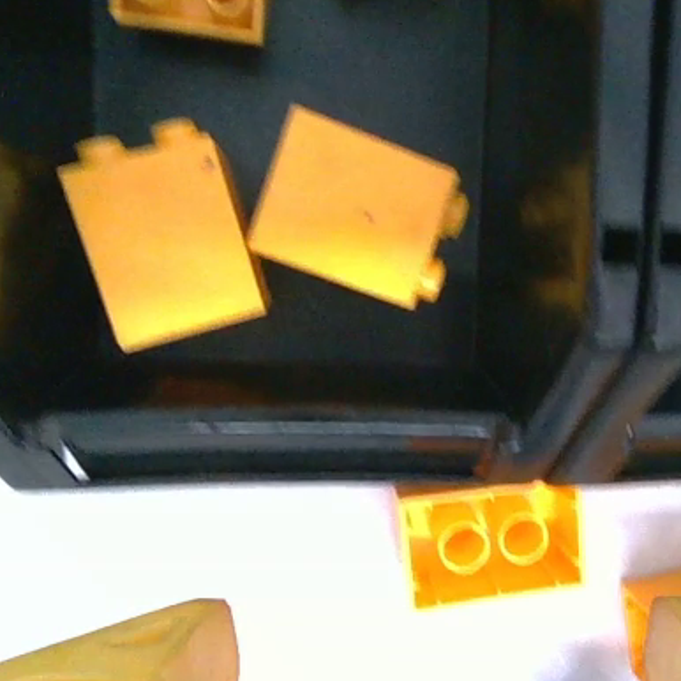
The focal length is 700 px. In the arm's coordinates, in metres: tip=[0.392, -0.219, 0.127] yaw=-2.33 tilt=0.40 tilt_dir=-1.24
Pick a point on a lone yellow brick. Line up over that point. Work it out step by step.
Lone yellow brick: pixel (487, 542)
Where the gripper would land: (379, 495)
Offset right in the image ~ 0.029 m
Offset up in the image ~ -0.017 m
Image right, in the arm's axes = (cos(yaw), sin(yaw)) = (cos(-2.33), sin(-2.33)) = (-0.688, -0.725)
Image up, in the arm's axes = (-sin(yaw), cos(yaw)) = (0.725, -0.688)
Move = offset right * image right + offset up * image up = 0.029 * (-0.688, -0.725) + (-0.017) * (0.725, -0.688) = (-0.032, -0.009) m
Target = tip + move = (0.392, -0.219) + (-0.032, -0.009) = (0.360, -0.228) m
Length of the move = sqrt((-0.032)**2 + (-0.009)**2) = 0.033 m
Already lined up (within 0.02 m)? 0.033 >= 0.02, so no
